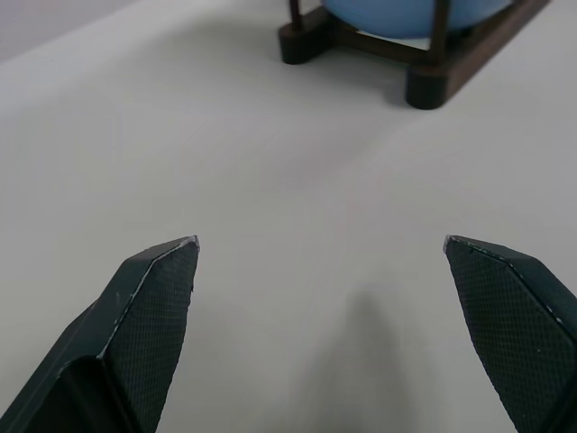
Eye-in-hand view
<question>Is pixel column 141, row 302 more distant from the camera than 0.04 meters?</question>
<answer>yes</answer>
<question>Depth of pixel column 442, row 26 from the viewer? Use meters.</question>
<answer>0.175 meters, roughly.</answer>
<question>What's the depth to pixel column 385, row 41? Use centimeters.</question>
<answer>It's 22.4 centimeters away.</answer>
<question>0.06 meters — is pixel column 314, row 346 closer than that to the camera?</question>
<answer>no</answer>
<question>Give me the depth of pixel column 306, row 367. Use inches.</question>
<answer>4.6 inches.</answer>
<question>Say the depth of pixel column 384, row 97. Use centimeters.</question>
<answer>21.4 centimeters from the camera.</answer>
